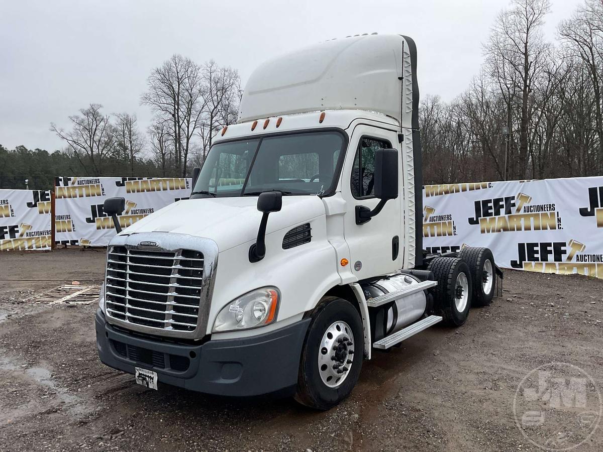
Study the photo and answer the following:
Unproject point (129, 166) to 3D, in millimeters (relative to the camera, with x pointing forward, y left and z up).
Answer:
(51406, 20298, 7023)

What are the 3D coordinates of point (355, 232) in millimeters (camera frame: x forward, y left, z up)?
(4438, -550, -69)

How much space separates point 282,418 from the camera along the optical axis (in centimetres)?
381

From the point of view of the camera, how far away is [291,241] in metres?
3.80

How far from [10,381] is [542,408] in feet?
17.8

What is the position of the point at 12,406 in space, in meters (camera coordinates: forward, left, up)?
(4.12, 2.73, -1.71)

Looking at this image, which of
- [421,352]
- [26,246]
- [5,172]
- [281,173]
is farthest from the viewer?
[5,172]

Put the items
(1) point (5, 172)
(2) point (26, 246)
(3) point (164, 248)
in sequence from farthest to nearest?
(1) point (5, 172) → (2) point (26, 246) → (3) point (164, 248)

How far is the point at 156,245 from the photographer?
349 cm

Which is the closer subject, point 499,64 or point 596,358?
point 596,358

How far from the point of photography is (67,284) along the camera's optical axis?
10148 millimetres

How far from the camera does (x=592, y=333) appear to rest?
620 centimetres

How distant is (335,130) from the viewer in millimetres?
4438

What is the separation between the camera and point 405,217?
5.29 meters

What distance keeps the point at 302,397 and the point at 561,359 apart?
3481 millimetres

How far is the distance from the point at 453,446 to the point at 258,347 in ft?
5.67

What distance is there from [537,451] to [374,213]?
2396mm

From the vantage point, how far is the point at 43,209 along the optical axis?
16.0 m

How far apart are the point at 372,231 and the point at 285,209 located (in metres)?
1.25

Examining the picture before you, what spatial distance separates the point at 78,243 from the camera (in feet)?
52.7

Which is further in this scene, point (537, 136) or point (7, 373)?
point (537, 136)

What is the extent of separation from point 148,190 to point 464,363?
13.8m

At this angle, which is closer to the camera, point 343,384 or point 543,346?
point 343,384
